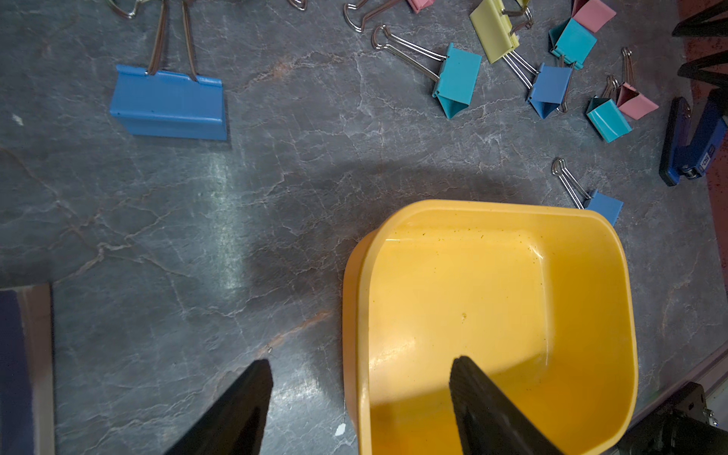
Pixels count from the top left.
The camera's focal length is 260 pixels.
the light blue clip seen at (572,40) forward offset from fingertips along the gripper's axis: 292 millimeters
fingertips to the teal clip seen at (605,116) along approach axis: 273 millimeters
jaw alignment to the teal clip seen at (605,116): 300 millimeters to the right / 59 millimeters up
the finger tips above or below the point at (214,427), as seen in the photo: above
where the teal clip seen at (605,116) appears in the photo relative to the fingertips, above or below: above
